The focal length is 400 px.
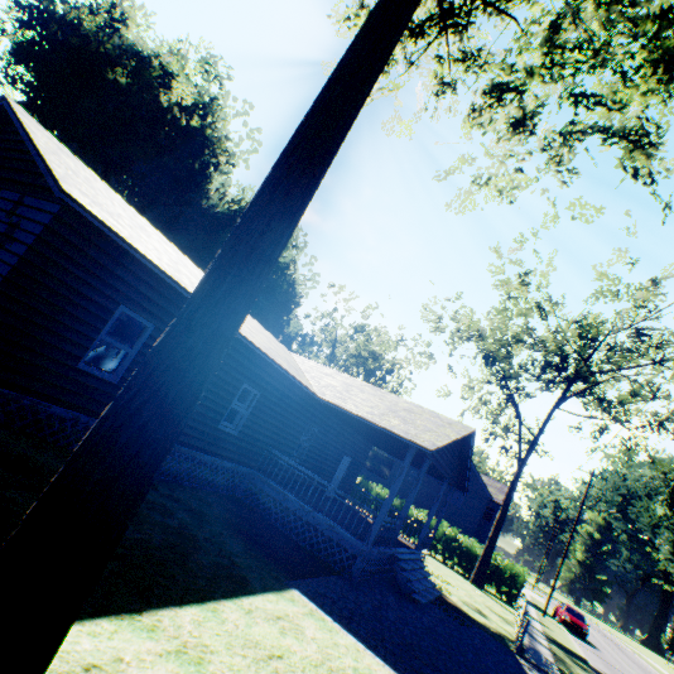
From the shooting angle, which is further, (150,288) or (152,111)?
(152,111)

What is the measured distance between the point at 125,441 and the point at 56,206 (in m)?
6.09

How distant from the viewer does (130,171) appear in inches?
1846

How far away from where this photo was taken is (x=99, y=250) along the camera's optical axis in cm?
800

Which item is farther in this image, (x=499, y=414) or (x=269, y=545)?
(x=499, y=414)

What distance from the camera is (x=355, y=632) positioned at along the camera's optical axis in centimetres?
849

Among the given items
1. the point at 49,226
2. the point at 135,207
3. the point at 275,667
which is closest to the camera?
the point at 275,667

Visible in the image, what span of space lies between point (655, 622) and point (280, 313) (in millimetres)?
90971

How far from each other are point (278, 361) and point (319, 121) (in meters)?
8.29

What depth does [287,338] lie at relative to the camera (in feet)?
183

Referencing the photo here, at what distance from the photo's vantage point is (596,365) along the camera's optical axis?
89.6 feet

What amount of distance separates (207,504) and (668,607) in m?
103

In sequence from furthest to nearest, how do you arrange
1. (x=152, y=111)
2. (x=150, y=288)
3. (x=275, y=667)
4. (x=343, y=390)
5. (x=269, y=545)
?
(x=152, y=111) → (x=343, y=390) → (x=269, y=545) → (x=150, y=288) → (x=275, y=667)

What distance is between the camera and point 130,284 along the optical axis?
8751 mm

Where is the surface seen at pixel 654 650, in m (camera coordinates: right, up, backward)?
(57.46, -57.02, -75.87)

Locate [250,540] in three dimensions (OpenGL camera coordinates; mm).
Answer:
(-2291, -5360, -10518)

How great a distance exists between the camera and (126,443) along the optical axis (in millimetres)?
3484

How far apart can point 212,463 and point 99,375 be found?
5.43 meters

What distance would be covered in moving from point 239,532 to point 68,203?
8.73 m

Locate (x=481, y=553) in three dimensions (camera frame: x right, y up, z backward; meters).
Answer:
(9.72, -14.68, -27.79)

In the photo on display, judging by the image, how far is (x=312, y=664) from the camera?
250 inches

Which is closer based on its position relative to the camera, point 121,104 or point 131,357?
point 131,357

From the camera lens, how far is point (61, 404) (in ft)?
27.1
